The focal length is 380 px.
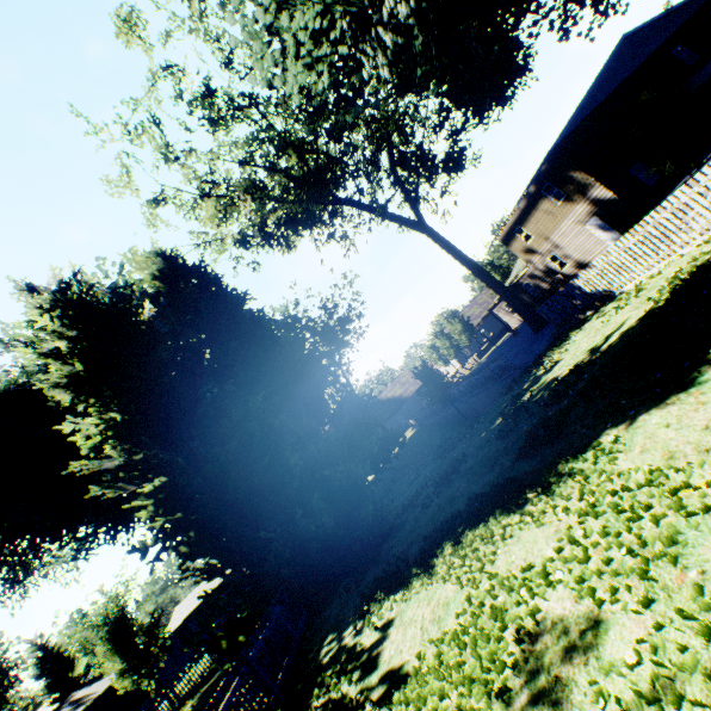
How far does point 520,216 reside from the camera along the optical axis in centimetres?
2995

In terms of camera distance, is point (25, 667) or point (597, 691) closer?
point (597, 691)

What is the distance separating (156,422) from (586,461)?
1193 centimetres

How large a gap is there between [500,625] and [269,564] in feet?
26.9

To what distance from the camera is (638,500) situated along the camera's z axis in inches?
150

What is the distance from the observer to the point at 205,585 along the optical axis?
56.7 meters

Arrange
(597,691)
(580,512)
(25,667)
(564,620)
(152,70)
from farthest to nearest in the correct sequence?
(25,667)
(152,70)
(580,512)
(564,620)
(597,691)

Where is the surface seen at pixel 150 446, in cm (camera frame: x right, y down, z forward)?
(-586, 263, 1098)

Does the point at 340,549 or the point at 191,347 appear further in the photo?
the point at 191,347

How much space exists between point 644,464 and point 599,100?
30.4m

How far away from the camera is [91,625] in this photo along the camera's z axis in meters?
24.8

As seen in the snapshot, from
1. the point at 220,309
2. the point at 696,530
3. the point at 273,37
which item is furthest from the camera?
the point at 220,309

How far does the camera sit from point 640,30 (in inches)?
1041

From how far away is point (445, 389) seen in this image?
24897mm

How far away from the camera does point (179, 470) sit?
11.5 metres

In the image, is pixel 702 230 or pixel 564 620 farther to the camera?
pixel 702 230

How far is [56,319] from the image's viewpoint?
12.6 m

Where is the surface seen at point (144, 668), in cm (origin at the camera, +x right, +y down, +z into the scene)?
(-1353, 2016, 2445)

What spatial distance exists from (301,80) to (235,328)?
53.8ft

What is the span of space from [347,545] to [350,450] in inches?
563

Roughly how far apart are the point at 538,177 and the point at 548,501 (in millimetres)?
27219

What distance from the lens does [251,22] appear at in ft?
41.6

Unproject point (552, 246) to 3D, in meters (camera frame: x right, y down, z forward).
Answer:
(15.39, -8.47, 29.66)
